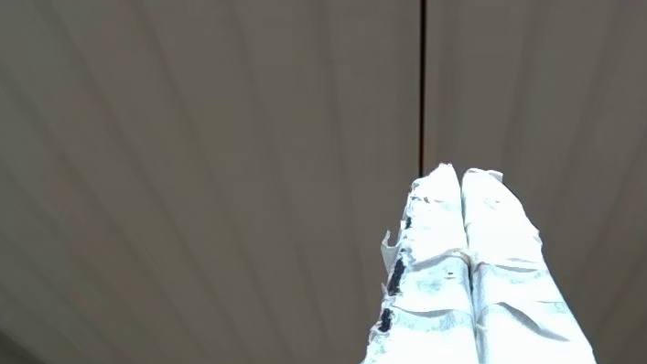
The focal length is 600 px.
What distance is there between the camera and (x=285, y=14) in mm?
321

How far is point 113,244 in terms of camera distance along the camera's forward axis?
20.06 inches

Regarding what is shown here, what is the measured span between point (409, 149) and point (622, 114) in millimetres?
139

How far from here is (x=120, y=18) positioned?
33.2 centimetres

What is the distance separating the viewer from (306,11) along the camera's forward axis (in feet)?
1.05

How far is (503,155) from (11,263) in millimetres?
422

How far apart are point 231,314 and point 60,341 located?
0.21 m

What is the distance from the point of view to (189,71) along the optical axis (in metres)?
0.36

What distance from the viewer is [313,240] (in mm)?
488

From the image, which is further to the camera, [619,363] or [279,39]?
[619,363]

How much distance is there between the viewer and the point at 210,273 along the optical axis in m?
0.54

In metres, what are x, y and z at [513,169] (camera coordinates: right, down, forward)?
(0.134, -0.009, 0.406)

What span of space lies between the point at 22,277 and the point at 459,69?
43.2 cm

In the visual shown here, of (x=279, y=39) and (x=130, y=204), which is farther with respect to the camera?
(x=130, y=204)

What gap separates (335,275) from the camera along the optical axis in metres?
0.53

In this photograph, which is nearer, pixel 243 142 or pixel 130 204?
pixel 243 142

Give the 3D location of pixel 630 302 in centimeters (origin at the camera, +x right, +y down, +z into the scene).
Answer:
(30.9, 12.0, 55.4)

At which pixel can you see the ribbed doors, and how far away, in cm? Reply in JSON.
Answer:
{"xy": [189, 119], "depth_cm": 38.7}
